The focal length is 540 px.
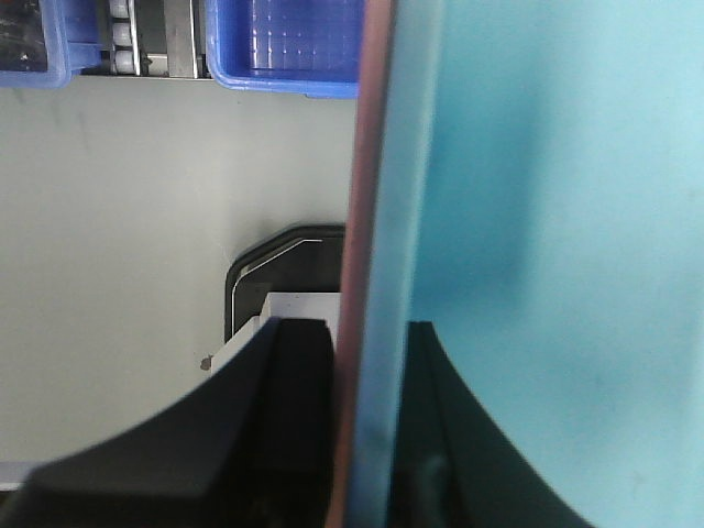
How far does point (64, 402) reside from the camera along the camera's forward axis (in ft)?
3.805

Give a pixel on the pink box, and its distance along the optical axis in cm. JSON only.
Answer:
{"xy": [363, 220], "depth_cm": 8.8}

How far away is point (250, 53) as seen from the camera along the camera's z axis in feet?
2.263

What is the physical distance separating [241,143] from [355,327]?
2.920 ft

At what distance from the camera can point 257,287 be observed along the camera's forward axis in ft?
2.939

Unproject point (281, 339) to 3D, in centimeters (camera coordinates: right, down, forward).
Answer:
(-1.1, 1.9, 10.6)

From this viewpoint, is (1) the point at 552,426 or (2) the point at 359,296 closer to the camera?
(2) the point at 359,296

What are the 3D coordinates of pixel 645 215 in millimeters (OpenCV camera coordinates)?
(95, -8, 170)

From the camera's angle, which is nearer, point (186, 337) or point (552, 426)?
point (552, 426)

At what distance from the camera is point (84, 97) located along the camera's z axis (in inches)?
36.88

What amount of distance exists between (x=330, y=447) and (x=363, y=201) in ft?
0.127

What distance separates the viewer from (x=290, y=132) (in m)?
0.968

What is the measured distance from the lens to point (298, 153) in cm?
99.1

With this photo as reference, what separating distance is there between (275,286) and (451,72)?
840 millimetres

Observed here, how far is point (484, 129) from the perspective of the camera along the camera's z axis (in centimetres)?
15.2

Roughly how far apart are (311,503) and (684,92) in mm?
164

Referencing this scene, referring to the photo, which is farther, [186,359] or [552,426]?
[186,359]

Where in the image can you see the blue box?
(288, 81)

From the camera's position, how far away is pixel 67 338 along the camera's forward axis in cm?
104.8
